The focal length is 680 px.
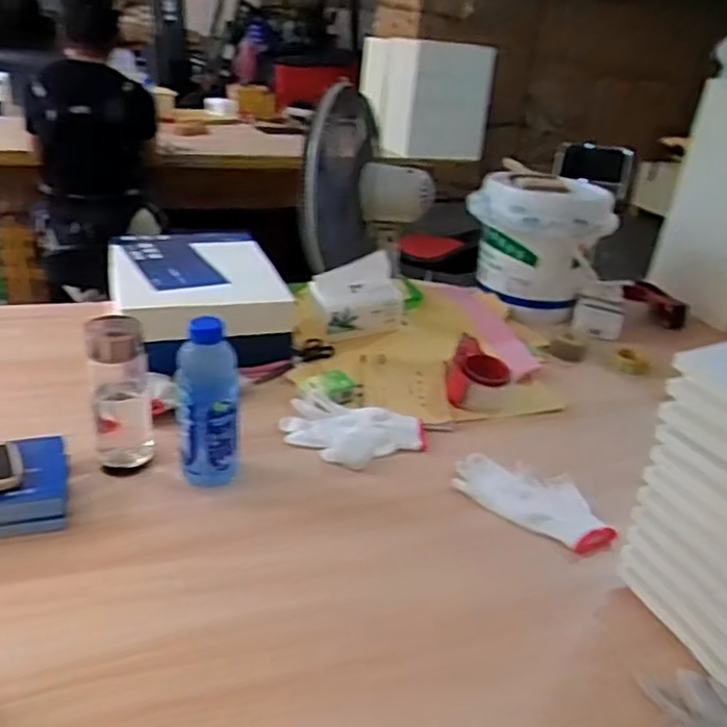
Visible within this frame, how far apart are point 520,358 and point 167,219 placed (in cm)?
167.3

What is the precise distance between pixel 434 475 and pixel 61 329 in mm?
614

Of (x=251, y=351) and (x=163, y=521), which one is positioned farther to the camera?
(x=251, y=351)

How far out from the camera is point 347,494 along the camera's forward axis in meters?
0.825

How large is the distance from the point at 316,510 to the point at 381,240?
0.867 metres

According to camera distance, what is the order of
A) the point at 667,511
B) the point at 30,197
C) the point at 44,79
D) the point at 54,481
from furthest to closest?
the point at 30,197
the point at 44,79
the point at 54,481
the point at 667,511

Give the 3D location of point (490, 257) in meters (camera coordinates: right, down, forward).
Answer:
(0.263, -0.220, 1.404)

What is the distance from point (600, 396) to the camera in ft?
3.317

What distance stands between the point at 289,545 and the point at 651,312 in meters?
1.055

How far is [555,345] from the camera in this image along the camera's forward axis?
1284 mm

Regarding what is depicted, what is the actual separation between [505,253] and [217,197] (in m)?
1.439

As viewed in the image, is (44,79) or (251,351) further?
(44,79)

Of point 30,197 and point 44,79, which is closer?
point 44,79

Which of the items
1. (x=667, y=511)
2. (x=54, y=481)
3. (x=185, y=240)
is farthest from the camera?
(x=185, y=240)

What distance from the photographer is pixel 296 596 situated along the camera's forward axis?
59.7 cm

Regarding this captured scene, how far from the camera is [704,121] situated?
164.7 centimetres

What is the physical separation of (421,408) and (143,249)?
1.915 ft

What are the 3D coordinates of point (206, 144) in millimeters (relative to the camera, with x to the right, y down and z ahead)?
(-628, -878, 2704)

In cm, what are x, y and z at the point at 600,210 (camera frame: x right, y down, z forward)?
(45.8, -29.5, 130.4)

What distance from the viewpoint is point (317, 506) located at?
0.801 m

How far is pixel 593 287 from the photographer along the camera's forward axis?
1.399 metres

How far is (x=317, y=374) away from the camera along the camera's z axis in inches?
40.78

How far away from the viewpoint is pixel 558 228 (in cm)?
131.7
